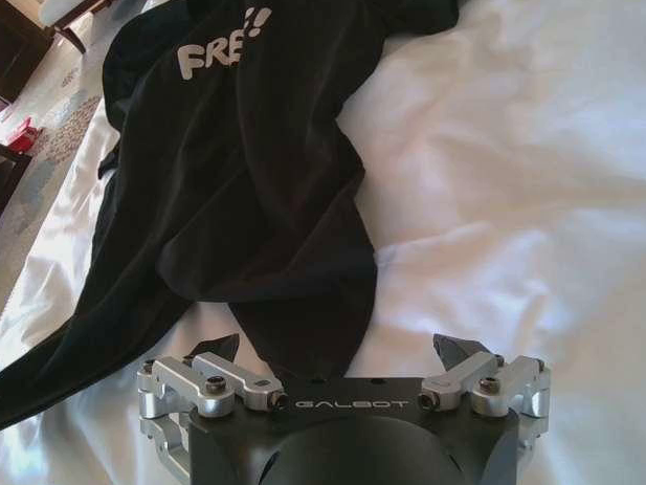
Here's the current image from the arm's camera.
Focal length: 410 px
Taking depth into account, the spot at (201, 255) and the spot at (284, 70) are nine inches apart.
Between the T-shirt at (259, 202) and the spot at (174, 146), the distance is seven inches.
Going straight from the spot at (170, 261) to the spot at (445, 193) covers nine inches.
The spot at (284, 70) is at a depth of seventeen inches.
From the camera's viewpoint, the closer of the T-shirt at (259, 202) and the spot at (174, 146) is the T-shirt at (259, 202).
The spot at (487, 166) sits eleven inches from the camera.
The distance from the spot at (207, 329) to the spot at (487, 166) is ten inches.
